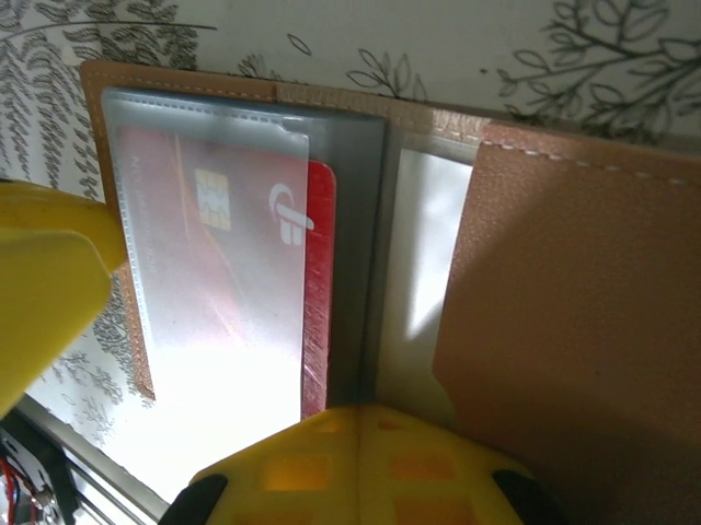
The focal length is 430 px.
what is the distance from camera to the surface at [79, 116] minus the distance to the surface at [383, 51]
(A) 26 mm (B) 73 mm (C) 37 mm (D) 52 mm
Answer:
(D)
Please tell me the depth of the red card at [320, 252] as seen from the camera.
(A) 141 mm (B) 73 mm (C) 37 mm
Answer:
(B)
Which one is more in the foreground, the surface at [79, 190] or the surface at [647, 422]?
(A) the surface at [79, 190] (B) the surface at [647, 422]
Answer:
(B)
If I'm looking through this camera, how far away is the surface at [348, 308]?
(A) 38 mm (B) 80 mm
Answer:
(B)
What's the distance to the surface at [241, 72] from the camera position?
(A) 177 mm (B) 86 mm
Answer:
(B)
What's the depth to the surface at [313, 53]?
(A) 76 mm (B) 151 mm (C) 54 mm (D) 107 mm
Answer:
(A)
